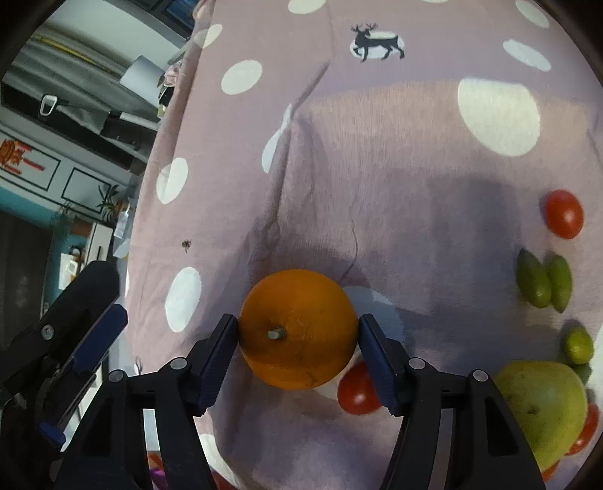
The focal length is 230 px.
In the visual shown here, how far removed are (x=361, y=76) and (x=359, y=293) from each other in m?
0.205

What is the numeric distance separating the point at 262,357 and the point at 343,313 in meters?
0.042

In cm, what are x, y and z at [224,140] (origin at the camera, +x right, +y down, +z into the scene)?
(-9.3, -14.5, 24.9)

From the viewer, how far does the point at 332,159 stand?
0.151m

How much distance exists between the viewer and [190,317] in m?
0.200

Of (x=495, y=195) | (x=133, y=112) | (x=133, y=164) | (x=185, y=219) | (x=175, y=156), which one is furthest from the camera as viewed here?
(x=133, y=164)

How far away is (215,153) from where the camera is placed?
251 millimetres

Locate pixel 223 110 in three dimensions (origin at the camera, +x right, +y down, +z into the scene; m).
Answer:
(-0.105, -0.202, 0.260)

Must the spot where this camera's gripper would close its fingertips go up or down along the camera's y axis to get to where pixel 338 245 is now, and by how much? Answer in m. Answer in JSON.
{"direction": "up", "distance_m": 0.044}

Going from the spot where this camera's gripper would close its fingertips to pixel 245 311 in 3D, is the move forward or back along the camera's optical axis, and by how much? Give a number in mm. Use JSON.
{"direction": "back", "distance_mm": 21}

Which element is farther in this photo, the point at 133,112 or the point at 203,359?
the point at 133,112

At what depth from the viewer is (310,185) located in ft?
0.487

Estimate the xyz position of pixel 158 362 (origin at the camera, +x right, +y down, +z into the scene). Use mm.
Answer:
(-165, 122, 214)

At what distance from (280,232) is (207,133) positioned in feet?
0.734

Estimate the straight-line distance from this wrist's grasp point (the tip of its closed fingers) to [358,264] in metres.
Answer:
0.047

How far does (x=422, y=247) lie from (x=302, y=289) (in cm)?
7.2

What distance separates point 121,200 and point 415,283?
226.7cm

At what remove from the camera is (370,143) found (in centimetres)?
14.1

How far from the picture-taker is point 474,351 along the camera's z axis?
0.287 feet

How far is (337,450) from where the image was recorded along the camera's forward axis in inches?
3.97

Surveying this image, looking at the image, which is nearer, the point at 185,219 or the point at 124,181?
the point at 185,219

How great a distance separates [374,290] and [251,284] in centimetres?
7.1

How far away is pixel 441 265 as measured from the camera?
0.110 metres

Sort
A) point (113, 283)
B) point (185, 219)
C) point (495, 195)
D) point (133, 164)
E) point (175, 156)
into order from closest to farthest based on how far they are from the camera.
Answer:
point (113, 283) < point (495, 195) < point (185, 219) < point (175, 156) < point (133, 164)

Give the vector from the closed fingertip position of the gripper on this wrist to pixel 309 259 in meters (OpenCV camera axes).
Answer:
(0.005, -0.035, 0.014)

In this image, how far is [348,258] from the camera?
0.452ft

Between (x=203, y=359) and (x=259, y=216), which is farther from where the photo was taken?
(x=259, y=216)
